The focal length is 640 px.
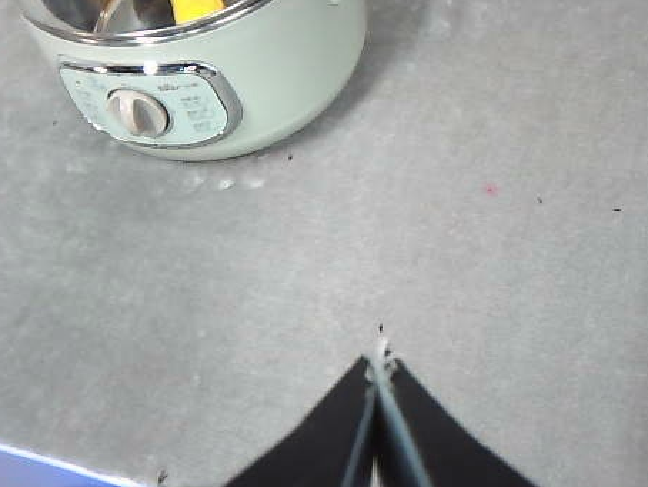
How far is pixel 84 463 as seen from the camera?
41.9cm

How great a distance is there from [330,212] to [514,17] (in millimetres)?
239

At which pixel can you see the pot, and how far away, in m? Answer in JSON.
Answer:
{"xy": [187, 56], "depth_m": 0.410}

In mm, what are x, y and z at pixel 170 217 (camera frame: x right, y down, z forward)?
(-116, -19, 502)

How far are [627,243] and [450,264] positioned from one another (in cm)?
12.0

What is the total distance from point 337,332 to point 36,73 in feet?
1.258

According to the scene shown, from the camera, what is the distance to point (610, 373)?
379 mm

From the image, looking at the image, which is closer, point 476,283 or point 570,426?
point 570,426

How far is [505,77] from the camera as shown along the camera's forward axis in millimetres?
509

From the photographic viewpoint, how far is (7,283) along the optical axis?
49.8cm

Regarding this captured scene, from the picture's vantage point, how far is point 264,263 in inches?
18.35

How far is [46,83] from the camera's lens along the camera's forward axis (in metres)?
0.599

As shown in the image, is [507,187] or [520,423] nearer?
[520,423]

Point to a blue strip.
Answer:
(16, 460)

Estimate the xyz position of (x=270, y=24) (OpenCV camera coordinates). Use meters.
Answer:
(-0.033, -0.138, 0.414)

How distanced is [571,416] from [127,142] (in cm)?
35.4

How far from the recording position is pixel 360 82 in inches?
21.03

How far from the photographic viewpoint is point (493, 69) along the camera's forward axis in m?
0.516

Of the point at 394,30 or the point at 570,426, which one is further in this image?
the point at 394,30
